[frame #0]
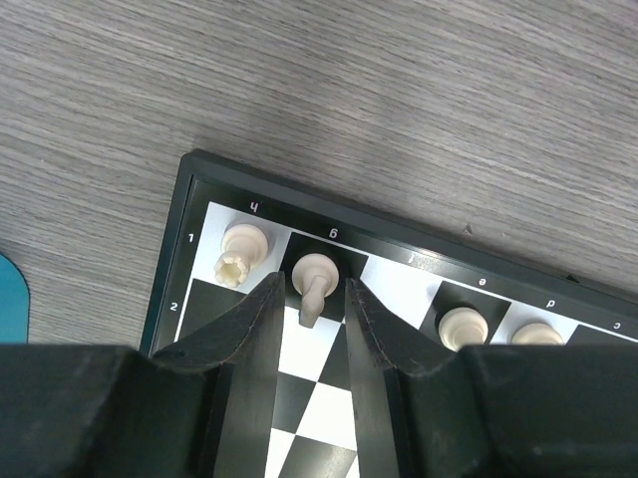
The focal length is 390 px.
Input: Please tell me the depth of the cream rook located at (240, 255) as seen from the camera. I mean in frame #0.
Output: 12.6 centimetres
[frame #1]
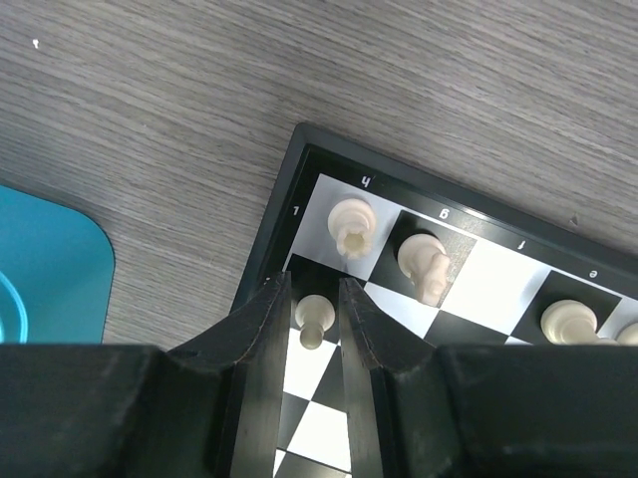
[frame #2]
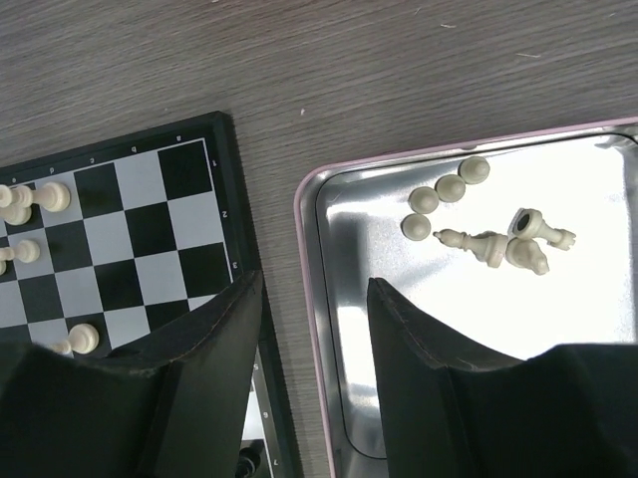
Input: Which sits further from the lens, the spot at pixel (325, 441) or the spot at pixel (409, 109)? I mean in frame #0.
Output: the spot at pixel (325, 441)
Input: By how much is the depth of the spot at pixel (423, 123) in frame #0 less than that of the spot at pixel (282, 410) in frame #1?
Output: 2.3 centimetres
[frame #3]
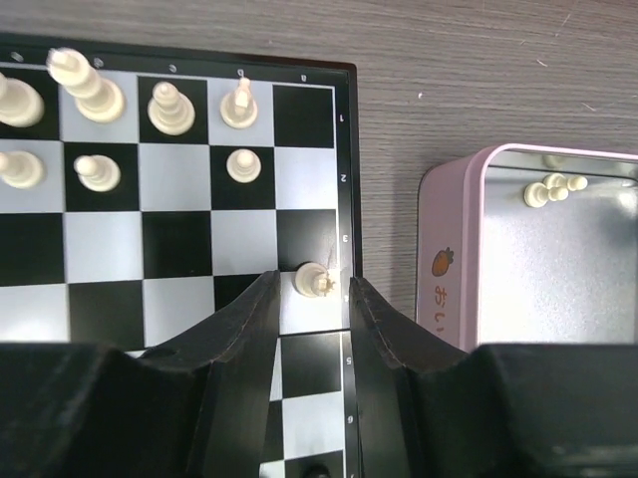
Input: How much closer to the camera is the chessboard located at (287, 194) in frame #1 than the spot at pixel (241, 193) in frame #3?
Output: 4.6 centimetres
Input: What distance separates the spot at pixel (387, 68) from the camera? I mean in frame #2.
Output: 22.8 centimetres
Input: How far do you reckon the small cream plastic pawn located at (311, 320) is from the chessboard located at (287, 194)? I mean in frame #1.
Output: 4.8 centimetres
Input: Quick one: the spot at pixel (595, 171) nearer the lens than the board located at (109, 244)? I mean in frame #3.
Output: no
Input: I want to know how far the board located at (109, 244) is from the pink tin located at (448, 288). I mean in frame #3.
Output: 16.6 centimetres
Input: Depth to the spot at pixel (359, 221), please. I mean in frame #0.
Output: 14.8 centimetres
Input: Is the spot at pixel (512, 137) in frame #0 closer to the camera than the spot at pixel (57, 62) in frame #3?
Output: no
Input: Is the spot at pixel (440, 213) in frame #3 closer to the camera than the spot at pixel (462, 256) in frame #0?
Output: no
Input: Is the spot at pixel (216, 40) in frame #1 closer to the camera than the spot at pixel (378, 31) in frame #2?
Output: yes
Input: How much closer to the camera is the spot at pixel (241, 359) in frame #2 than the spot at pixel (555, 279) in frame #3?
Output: 14.7 centimetres
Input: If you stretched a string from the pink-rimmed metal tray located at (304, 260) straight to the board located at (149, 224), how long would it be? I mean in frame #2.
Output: 11.8 centimetres
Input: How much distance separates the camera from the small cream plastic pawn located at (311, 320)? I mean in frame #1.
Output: 14.7 centimetres
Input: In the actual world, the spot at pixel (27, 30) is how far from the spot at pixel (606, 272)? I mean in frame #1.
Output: 23.8 centimetres
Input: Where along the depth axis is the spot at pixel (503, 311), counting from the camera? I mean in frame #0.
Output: 16.0 centimetres
